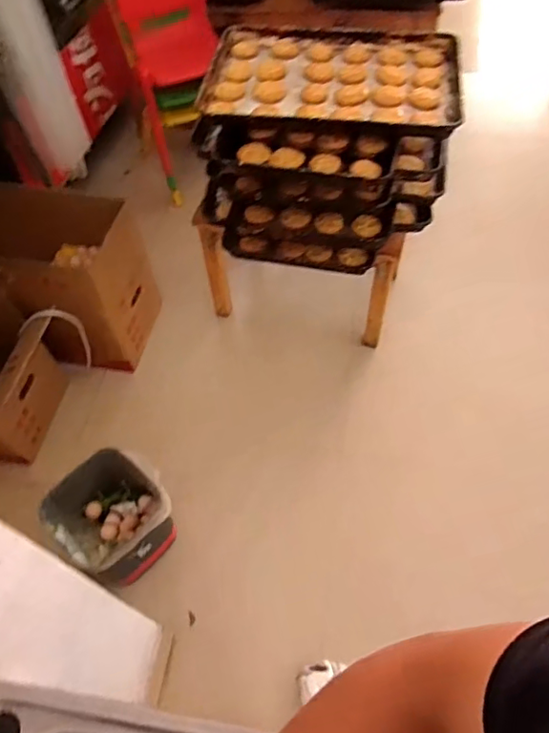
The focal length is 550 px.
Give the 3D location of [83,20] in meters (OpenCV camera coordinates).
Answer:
(-0.681, -1.234, 1.952)

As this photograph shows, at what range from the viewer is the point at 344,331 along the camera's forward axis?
1.941 metres

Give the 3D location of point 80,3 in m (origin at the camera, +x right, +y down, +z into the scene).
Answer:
(-0.663, -1.244, 1.873)

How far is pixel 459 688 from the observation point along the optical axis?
35.0 cm

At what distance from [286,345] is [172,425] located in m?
0.483

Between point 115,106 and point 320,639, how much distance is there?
6.326ft

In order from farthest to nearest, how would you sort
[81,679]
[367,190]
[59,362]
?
[59,362] > [367,190] > [81,679]

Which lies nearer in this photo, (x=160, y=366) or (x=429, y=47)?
(x=429, y=47)

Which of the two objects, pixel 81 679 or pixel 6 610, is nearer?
pixel 6 610

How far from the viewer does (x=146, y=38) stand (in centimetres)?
177.2

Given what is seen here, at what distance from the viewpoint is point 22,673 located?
706mm

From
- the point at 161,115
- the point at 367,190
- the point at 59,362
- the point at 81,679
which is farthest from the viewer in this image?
the point at 161,115

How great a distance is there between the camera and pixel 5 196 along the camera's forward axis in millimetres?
1669

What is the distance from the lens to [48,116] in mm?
1637

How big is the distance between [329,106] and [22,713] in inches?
48.79

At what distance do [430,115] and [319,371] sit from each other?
944mm

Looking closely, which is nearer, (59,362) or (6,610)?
(6,610)

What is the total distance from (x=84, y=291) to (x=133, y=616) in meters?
0.856

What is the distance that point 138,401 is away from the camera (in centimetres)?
170.7

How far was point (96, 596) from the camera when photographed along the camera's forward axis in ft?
2.899

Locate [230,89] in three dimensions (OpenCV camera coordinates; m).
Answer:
(-0.100, -0.631, 1.247)

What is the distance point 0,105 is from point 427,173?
1185mm

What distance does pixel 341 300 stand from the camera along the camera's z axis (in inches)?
75.87
